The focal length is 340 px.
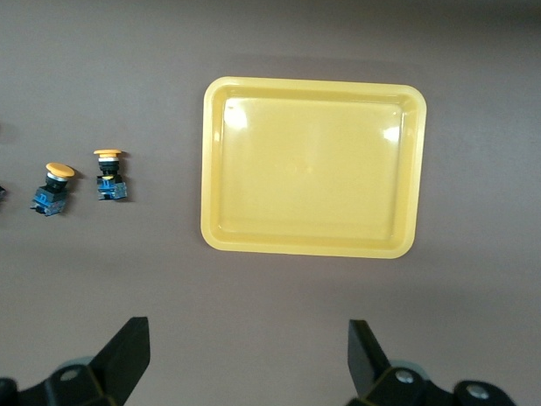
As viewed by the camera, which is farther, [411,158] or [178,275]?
[178,275]

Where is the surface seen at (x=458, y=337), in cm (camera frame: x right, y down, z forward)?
(31.7, 22.7, 56.3)

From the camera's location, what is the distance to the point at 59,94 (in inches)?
21.46

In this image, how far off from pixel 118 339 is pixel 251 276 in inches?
17.50

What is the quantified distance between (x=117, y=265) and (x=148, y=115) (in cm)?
25.5

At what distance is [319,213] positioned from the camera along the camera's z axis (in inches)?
21.65

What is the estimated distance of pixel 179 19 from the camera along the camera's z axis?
0.525 metres

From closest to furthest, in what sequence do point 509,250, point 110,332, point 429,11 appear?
1. point 429,11
2. point 509,250
3. point 110,332

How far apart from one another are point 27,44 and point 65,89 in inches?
3.50

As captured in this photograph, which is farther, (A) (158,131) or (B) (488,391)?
(A) (158,131)

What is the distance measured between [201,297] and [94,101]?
36.5 centimetres

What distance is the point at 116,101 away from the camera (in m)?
0.543

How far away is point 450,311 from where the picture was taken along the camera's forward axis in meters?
0.559

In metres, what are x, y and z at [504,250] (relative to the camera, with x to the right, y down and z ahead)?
(0.384, 0.078, 0.546)

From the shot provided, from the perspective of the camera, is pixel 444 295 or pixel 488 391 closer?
pixel 488 391

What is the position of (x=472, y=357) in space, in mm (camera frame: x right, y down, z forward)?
(343, 263, 566)

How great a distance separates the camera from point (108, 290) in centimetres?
57.9

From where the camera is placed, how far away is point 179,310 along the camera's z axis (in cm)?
57.7

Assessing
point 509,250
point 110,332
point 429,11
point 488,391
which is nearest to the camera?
point 488,391

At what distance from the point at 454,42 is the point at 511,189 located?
249 mm

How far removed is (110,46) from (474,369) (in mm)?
803

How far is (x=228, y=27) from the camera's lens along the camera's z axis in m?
0.523

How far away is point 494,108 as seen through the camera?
0.522 metres
